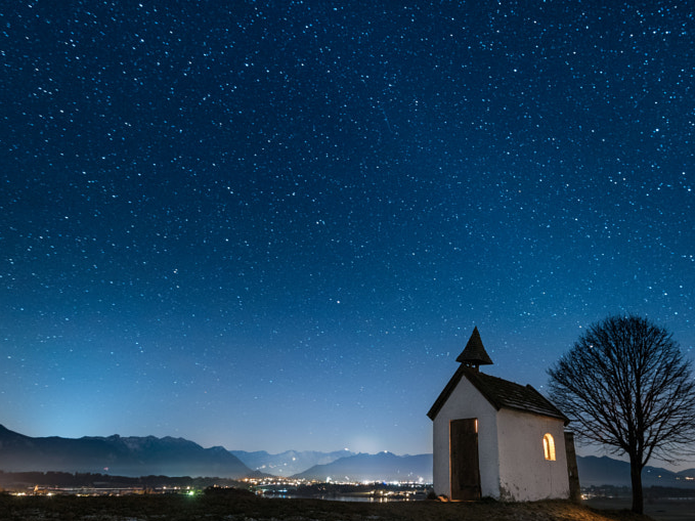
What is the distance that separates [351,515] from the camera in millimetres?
17593

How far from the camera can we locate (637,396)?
29058mm

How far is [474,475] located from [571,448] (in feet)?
34.8

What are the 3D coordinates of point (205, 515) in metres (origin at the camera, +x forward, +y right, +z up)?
(15.32, -4.47, -8.46)

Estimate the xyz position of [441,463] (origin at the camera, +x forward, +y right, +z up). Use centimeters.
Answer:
(2694, 587, -1257)

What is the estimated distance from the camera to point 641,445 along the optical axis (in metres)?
28.6

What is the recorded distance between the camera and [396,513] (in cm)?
1854

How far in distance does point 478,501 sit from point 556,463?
27.7 feet

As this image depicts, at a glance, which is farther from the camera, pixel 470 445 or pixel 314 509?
pixel 470 445

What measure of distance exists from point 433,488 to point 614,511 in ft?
40.6

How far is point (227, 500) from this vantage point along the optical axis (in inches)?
735

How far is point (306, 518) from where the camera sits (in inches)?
640

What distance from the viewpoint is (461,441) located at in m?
26.2

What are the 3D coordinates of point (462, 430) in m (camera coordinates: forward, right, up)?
(26.41, 6.98, -10.41)

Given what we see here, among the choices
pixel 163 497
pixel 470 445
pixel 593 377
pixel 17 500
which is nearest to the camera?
pixel 17 500

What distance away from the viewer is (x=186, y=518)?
14.8 metres

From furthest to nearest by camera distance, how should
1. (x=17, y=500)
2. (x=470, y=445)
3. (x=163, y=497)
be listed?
(x=470, y=445), (x=163, y=497), (x=17, y=500)

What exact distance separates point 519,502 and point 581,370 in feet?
36.4

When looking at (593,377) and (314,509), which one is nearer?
(314,509)

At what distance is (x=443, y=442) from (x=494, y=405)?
4243mm

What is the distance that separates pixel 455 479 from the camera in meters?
25.7

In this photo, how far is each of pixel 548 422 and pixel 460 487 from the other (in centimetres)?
834
